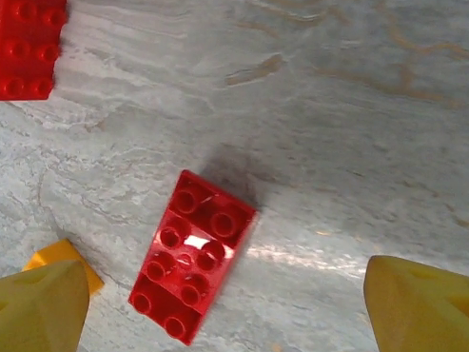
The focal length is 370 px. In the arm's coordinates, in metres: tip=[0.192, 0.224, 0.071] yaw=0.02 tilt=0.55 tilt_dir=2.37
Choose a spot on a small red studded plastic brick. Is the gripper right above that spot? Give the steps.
Small red studded plastic brick: at (205, 224)
Where the gripper would land: (283, 217)
Gap right in the image: about -0.023 m
Gap up in the image: about 0.001 m
Image right, in the arm's axes = (cos(yaw), sin(yaw)) = (cos(0.02), sin(0.02)) = (1.000, 0.020)
Image up, in the arm's axes = (-sin(yaw), cos(yaw)) = (-0.020, 1.000)
Move = gap right * image right + gap up * image up = -0.023 * (1.000, 0.020) + 0.001 * (-0.020, 1.000) = (-0.023, 0.001) m
Goal = tip + move = (0.192, 0.224) + (-0.023, 0.001) = (0.169, 0.225) m
Length of the move = sqrt((-0.023)^2 + 0.001^2) = 0.023 m
Lined up (within 0.02 m)? 0.023 >= 0.02, so no
